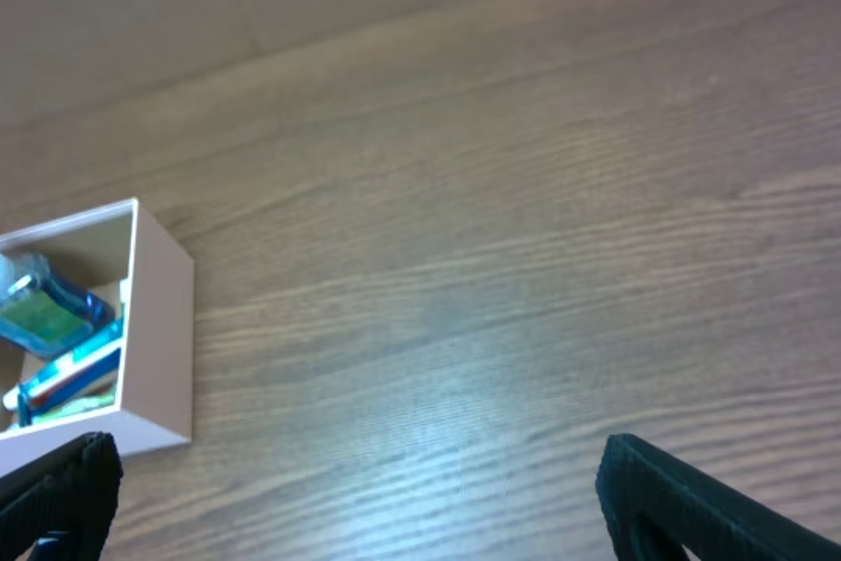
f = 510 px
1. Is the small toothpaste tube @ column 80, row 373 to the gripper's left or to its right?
left
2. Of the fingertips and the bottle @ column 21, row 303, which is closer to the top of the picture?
the bottle @ column 21, row 303
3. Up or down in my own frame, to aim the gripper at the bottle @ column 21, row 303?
down
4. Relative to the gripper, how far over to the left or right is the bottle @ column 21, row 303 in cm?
27.6 cm left
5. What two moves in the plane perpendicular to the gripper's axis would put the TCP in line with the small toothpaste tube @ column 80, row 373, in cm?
24.4 cm left / 19.3 cm down
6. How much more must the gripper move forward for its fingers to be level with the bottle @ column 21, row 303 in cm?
~29.7 cm
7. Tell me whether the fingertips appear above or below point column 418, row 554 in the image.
above
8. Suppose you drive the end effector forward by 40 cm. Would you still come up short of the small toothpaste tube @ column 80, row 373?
no
